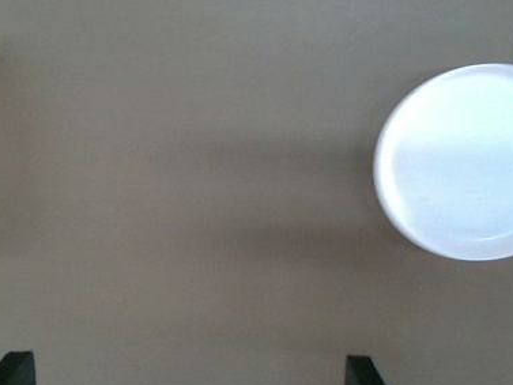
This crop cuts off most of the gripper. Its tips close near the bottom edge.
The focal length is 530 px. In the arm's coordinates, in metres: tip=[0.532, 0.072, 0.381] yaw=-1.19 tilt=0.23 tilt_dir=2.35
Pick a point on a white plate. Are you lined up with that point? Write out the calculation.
White plate: at (487, 154)
Where the gripper would land: (295, 159)
Error right in the image ≈ 0.180 m
Error up in the image ≈ 0.010 m
Image right, in the arm's axes = (cos(yaw), sin(yaw)) = (cos(-1.19), sin(-1.19)) = (0.372, -0.928)
Image up, in the arm's axes = (-sin(yaw), cos(yaw)) = (0.928, 0.372)
Move = error right * image right + error up * image up = 0.180 * (0.372, -0.928) + 0.010 * (0.928, 0.372) = (0.076, -0.163) m
Target = tip + move = (0.532, 0.072) + (0.076, -0.163) = (0.608, -0.091) m
Distance to move = sqrt(0.076^2 + (-0.163)^2) = 0.180 m
Lined up (within 0.02 m)? 0.180 >= 0.02, so no
